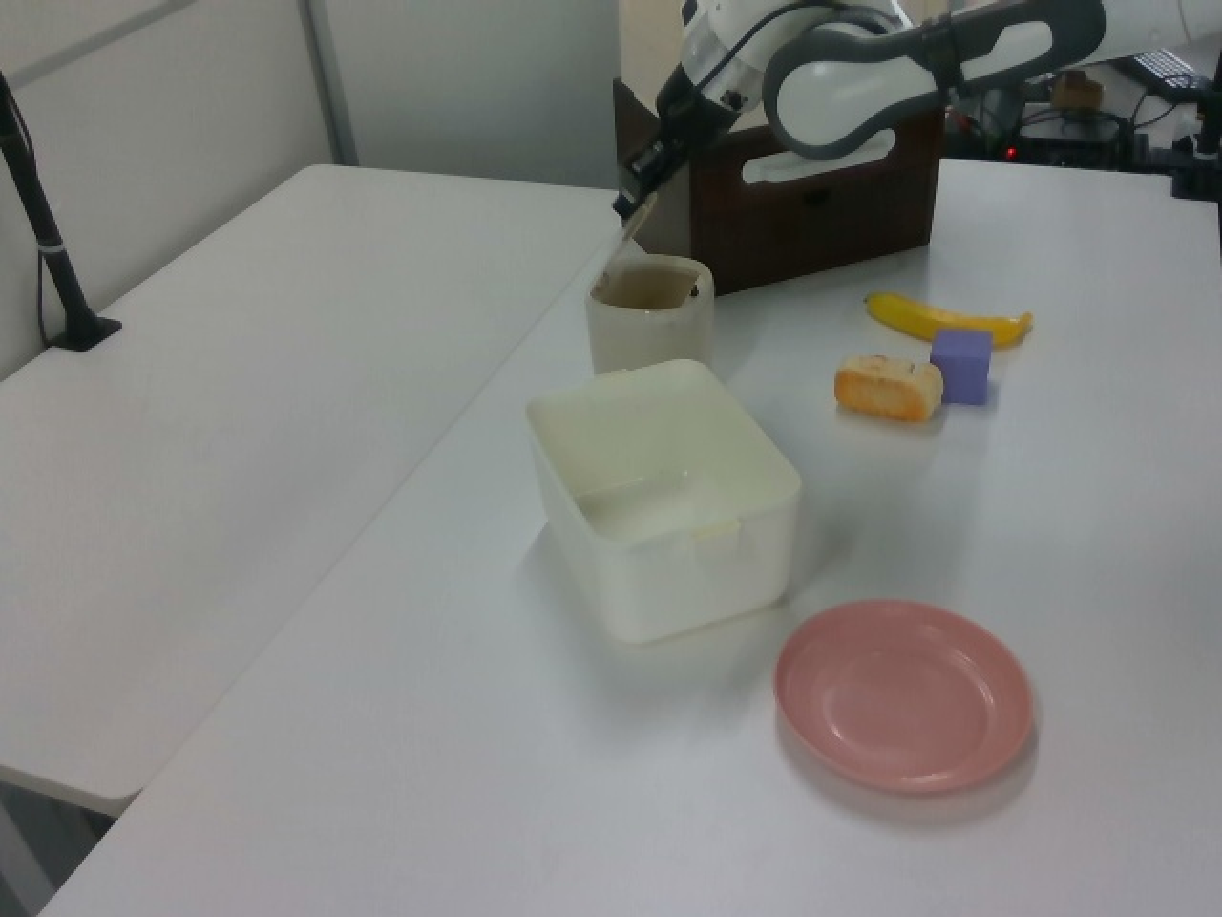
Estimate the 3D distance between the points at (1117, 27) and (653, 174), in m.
0.446
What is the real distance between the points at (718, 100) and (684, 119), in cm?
4.3
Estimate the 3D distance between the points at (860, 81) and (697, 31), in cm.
20.2
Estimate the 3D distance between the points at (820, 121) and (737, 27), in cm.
14.3
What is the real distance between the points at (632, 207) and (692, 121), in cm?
13.9
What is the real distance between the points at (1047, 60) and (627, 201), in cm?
44.8
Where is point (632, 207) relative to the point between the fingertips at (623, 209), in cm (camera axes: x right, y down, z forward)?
1.0, 0.2, -1.7
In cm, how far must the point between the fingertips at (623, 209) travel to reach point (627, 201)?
2.6
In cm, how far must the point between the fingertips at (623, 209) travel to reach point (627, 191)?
3.3
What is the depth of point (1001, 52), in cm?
86.2
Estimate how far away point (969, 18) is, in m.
0.864
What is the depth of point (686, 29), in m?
1.079
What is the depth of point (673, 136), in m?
1.093
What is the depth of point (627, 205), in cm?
118.7
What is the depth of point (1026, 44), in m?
0.855
